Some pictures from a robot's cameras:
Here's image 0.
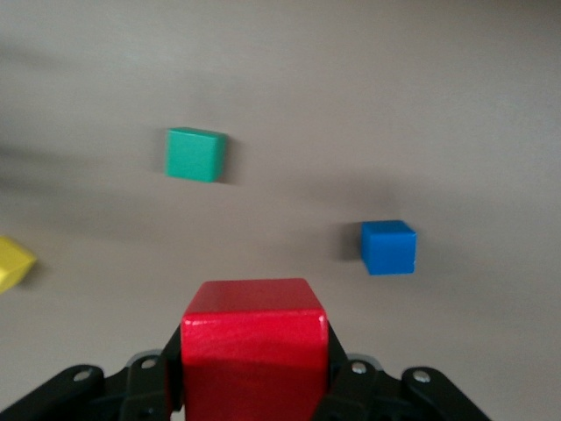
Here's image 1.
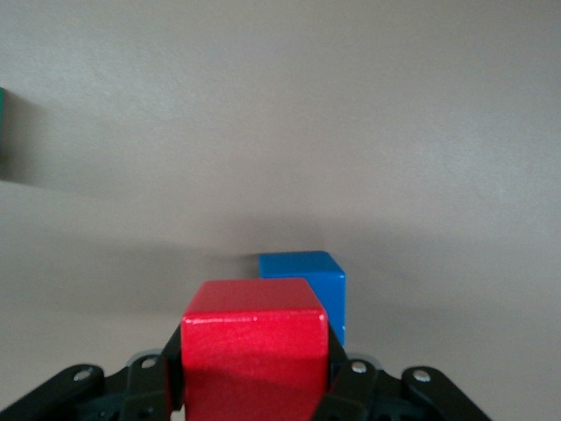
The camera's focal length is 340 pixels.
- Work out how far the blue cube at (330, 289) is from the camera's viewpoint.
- 20 cm
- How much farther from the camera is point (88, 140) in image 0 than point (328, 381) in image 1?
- 26 cm
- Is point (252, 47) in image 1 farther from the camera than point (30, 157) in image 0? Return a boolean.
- False
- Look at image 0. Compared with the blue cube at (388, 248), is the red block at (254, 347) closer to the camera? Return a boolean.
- True
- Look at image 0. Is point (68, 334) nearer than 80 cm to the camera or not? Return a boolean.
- True
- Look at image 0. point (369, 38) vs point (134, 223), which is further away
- Point (134, 223)
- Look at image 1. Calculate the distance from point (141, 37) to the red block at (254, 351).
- 20 cm
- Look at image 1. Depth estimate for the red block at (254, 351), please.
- 12 cm
